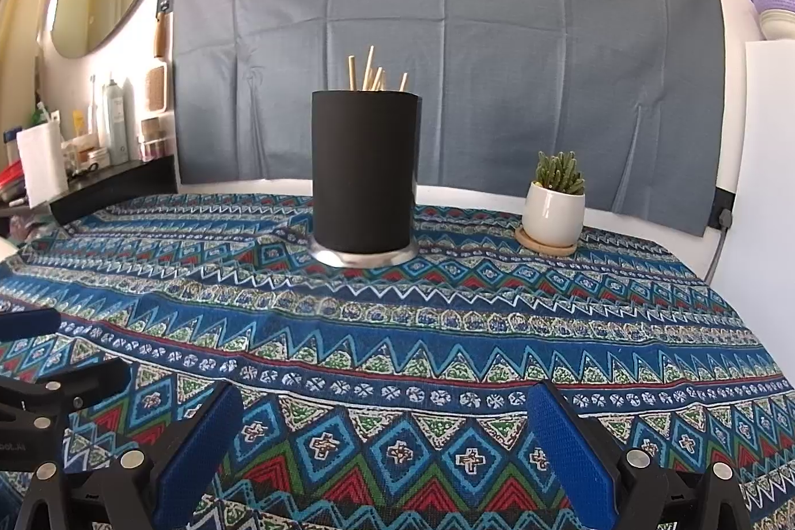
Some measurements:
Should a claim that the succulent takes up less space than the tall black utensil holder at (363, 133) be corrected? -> No.
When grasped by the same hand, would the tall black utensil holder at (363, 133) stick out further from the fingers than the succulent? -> Yes.
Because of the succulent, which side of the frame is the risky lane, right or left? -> Right.
